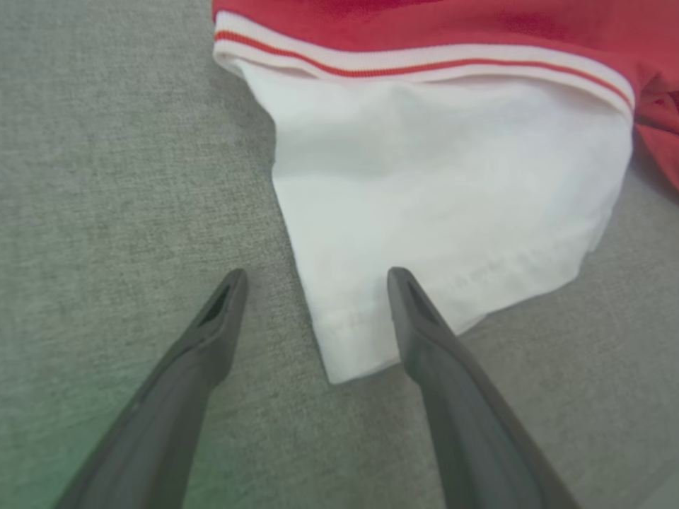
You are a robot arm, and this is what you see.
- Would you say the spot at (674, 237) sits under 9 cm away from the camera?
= no
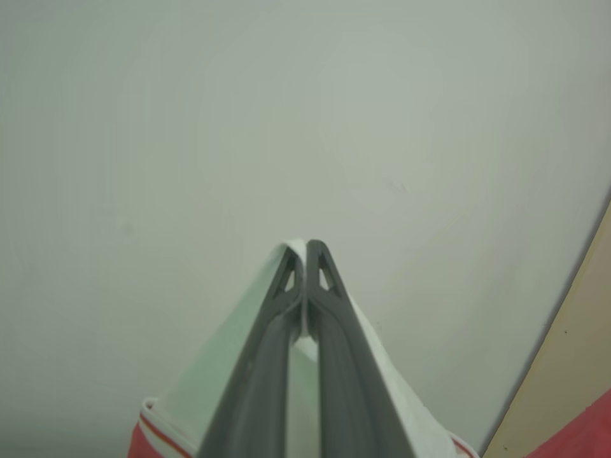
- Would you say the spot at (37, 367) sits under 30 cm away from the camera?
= no
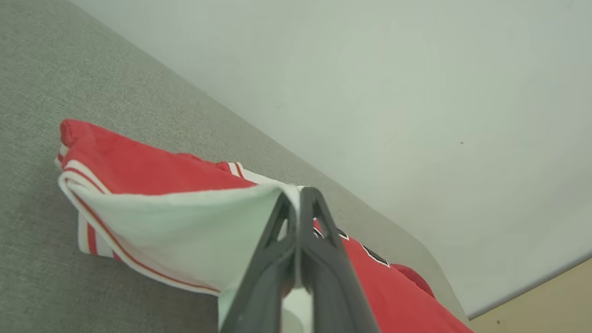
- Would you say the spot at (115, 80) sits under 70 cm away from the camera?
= yes
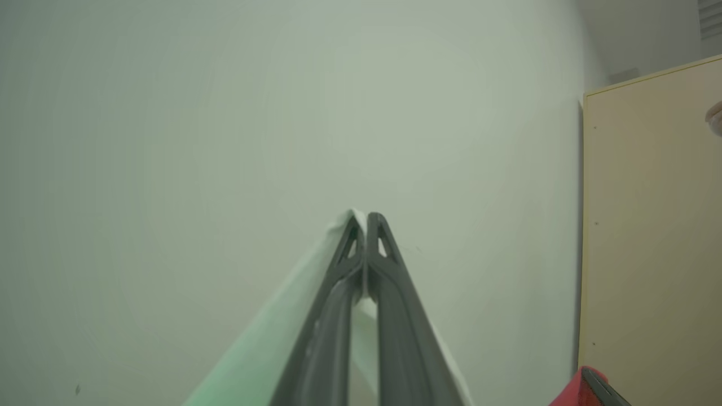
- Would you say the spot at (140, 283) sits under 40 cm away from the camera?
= yes
